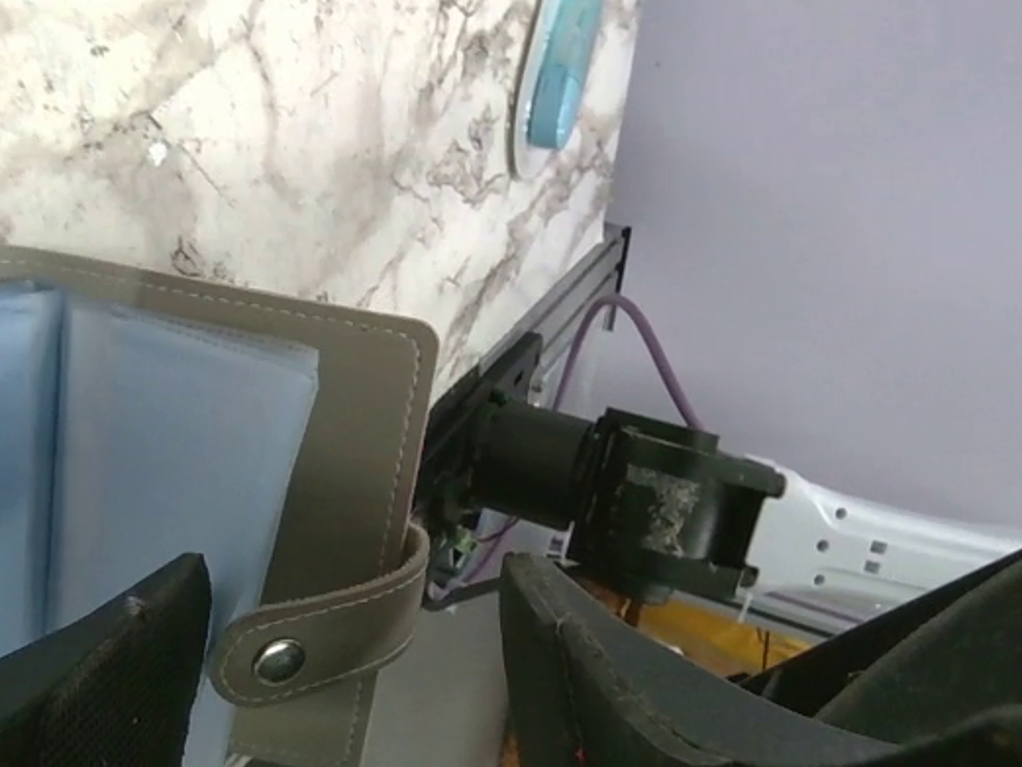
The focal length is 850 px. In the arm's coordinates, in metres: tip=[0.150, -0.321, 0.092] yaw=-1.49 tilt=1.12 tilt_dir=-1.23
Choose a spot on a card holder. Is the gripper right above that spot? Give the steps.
Card holder: pixel (348, 558)
Going straight down, the gripper lands at: (353, 571)
Error right in the image ≈ 0.003 m
Error up in the image ≈ 0.000 m
Image right, in the arm's axes = (cos(yaw), sin(yaw)) = (cos(-1.49), sin(-1.49)) = (0.081, -0.997)
Image up, in the arm's axes = (-sin(yaw), cos(yaw)) = (0.997, 0.081)
Move = error right × image right + error up × image up = 0.003 × (0.081, -0.997) + 0.000 × (0.997, 0.081) = (0.000, -0.003) m
New position = tip + move = (0.150, -0.321) + (0.000, -0.003) = (0.150, -0.324) m
Distance to move = √(0.000² + (-0.003)²) = 0.003 m
Lined up (within 0.02 m)? 0.003 < 0.02, so yes
